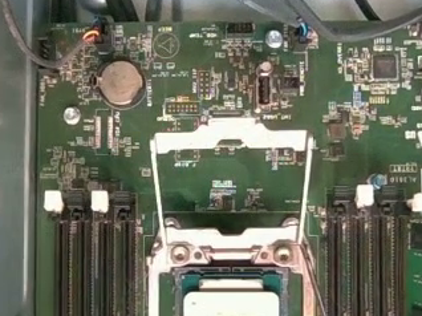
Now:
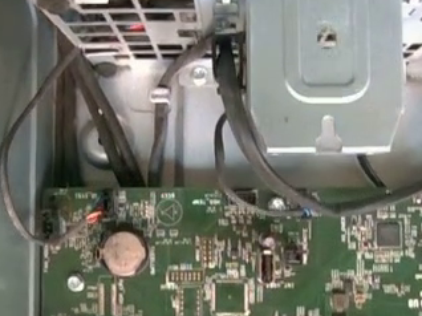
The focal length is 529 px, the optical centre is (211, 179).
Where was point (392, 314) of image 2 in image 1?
[389, 144]
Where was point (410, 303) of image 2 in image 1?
[407, 134]
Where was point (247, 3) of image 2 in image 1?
out of view
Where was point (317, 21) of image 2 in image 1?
out of view
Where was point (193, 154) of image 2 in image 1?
out of view
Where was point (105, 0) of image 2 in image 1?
out of view
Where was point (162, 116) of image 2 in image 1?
out of view
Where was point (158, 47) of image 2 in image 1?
out of view
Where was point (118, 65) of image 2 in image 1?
out of view
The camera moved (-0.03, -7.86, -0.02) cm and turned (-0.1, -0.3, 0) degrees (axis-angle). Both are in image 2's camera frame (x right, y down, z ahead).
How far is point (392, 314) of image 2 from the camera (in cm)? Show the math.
Same point in image 1: (389, 144)
Lens distortion: small
With the camera's turn undone = (389, 144) rotated by (0.1, 0.3, 0) degrees = (392, 143)
Disparity in y = 143 − 314 = -171 px
Pixels from centre = 143 − 179 = -36 px
Depth = (focal length × move down − pixels from centre × move ahead) / disparity = (529 × (-7.86) − (-36) × (-0.02)) / (-171) = (-4157.94 − 0.72) / (-171) = -4158.66 / (-171) = 24.3 cm
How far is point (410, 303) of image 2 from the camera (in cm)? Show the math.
Same point in image 1: (407, 134)
Lens distortion: small
With the camera's turn undone = (407, 134) rotated by (0.1, 0.3, 0) degrees = (410, 133)
Disparity in y = 133 − 303 = -170 px
Pixels from centre = 133 − 179 = -46 px
Depth = (focal length × move down − pixels from centre × move ahead) / disparity = (529 × (-7.86) − (-46) × (-0.02)) / (-170) = (-4157.94 − 0.92) / (-170) = -4158.86 / (-170) = 24.5 cm
